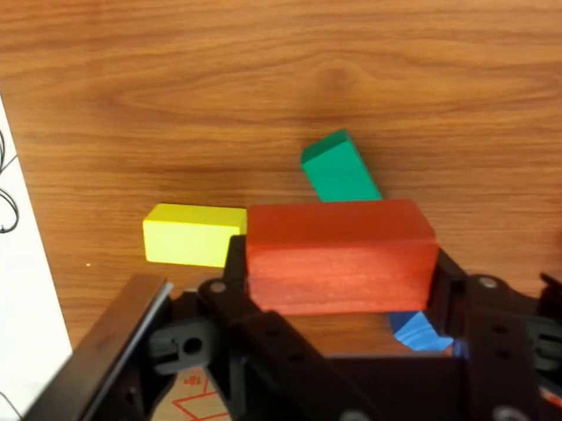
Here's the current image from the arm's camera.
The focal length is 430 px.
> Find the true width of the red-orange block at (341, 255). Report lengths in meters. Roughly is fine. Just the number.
0.04
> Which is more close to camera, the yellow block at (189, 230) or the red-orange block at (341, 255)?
red-orange block
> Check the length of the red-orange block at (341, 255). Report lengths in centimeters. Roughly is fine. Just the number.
6
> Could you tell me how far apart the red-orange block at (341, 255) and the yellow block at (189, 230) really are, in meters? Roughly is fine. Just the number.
0.14
